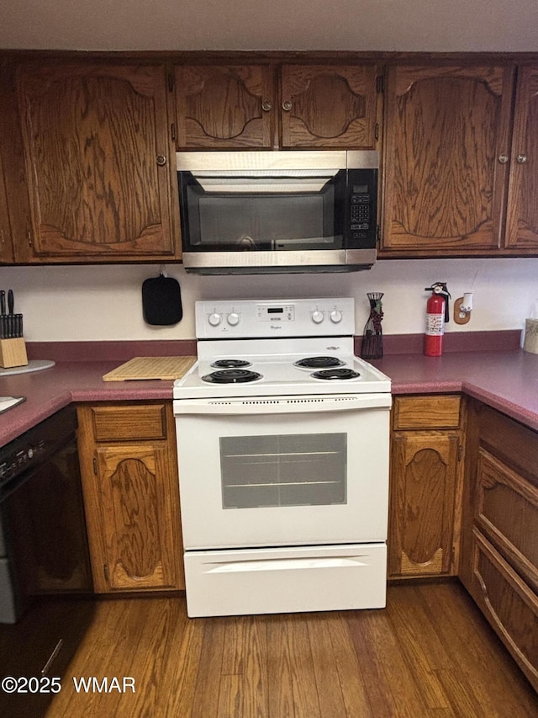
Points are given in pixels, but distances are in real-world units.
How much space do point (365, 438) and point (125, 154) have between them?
1.39 meters

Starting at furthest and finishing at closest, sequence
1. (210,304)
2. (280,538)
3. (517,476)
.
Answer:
1. (210,304)
2. (280,538)
3. (517,476)

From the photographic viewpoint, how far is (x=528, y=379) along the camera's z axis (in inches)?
63.8

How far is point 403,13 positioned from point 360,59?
0.70ft

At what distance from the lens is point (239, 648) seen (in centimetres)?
155

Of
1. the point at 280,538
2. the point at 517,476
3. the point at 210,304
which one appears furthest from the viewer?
the point at 210,304

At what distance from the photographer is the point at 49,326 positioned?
2076mm

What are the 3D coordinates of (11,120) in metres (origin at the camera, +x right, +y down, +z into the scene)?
(-0.96, -0.89, 1.66)

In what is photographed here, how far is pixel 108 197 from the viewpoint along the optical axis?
173 centimetres

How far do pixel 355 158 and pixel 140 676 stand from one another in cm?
193

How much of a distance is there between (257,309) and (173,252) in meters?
0.44

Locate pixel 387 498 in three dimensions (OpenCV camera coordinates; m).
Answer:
(0.44, 0.52, 1.65)

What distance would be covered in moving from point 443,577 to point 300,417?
938 millimetres

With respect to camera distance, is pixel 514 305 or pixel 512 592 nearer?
pixel 512 592

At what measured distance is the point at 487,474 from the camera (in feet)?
5.00

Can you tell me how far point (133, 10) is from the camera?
56.7 inches

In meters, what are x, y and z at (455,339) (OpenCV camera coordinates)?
(0.90, -0.09, 2.15)

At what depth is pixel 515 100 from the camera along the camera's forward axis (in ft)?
5.67

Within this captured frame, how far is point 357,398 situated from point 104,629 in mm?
1254

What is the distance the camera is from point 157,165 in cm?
171

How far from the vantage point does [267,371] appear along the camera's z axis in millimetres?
1750

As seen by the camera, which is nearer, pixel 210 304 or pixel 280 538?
pixel 280 538
